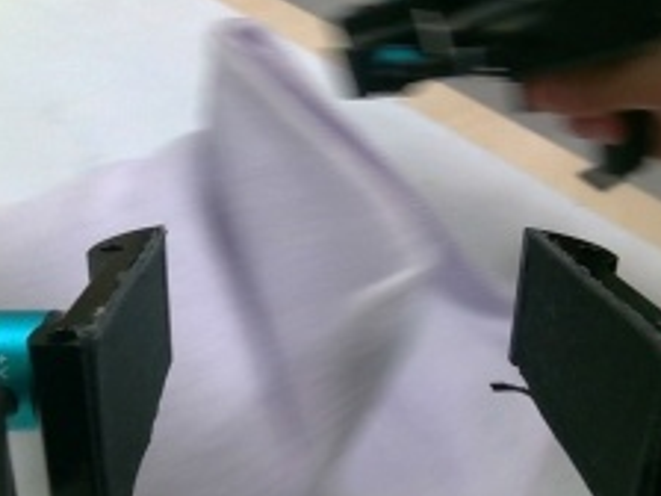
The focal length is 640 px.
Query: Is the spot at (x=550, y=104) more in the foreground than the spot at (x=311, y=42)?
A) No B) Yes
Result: B
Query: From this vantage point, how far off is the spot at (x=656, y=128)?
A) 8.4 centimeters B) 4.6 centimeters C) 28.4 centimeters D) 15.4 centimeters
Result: C
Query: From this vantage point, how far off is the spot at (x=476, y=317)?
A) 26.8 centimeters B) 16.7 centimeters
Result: A
